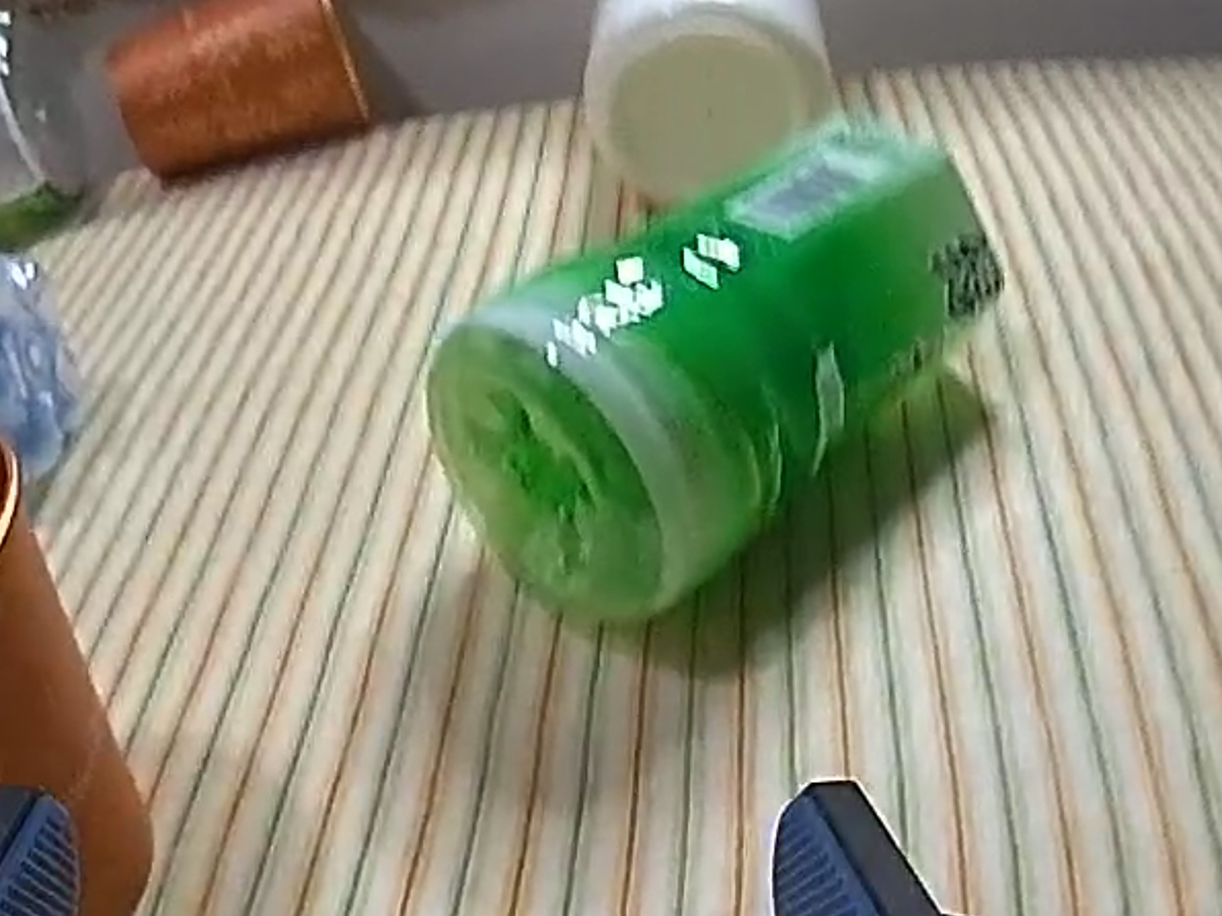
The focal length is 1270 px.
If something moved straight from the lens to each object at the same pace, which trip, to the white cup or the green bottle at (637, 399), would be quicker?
the green bottle

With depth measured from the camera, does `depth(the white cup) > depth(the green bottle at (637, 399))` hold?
yes

